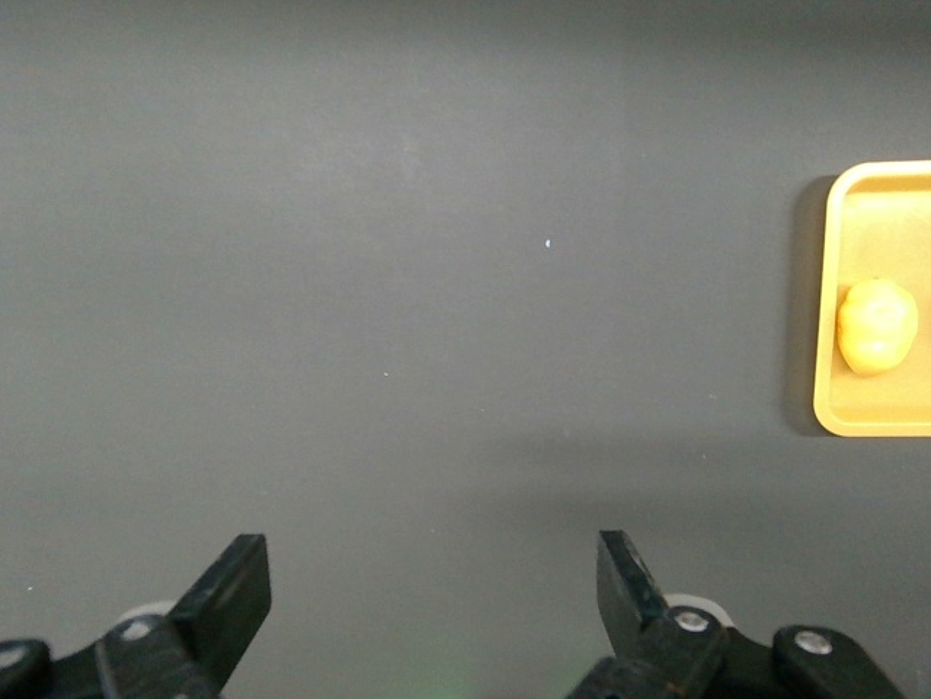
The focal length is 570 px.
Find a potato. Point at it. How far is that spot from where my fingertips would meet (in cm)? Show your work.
Where the fingertips would meet: pixel (434, 569), depth ≈ 16.4 cm
Potato: pixel (876, 325), depth ≈ 51.9 cm
Ahead = object depth - fingertip depth = 51.9 - 16.4 = 35.5 cm
Right of the fingertips ≈ 38.8 cm
Down from the fingertips ≈ -9.0 cm
Total distance = √(ahead² + right² + down²) = √(35.5² + 38.8² + (-9.0)²) = 53.4 cm
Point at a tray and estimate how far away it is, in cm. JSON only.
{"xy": [857, 415], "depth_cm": 57.3}
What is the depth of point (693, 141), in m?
0.551
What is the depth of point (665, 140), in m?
0.553
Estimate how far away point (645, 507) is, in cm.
60.6
